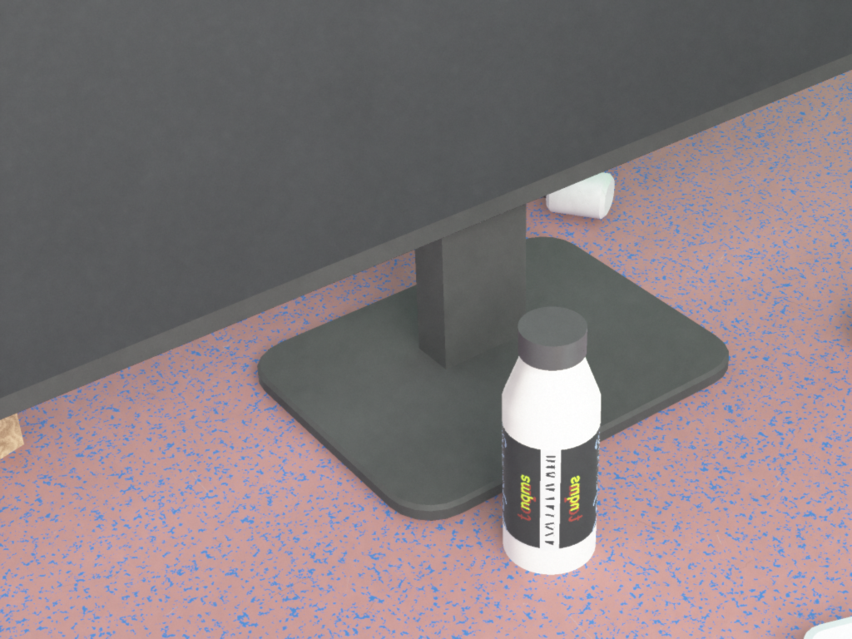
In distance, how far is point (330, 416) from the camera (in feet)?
2.712

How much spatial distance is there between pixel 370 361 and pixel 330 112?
0.189 meters

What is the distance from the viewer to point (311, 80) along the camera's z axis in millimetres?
701

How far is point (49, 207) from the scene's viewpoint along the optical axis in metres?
0.651

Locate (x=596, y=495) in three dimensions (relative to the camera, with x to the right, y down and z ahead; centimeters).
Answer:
(7.8, 8.1, 73.1)

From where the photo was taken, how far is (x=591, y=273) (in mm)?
930

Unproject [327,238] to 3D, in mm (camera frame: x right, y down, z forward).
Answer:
(-47, -38, 749)

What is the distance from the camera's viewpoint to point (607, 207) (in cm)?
99.7

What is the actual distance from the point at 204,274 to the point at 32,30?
14.8 cm

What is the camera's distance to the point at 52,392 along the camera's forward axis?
69.6 centimetres

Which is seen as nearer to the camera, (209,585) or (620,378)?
(209,585)

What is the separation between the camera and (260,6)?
66.8cm

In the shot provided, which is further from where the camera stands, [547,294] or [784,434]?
[547,294]

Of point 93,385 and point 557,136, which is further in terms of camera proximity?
point 93,385

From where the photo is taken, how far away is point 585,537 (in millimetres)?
735

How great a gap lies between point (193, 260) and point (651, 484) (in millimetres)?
255

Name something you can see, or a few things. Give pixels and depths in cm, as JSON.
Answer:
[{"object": "monitor", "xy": [351, 170], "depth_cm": 73.9}]

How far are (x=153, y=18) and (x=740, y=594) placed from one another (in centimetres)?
36.4
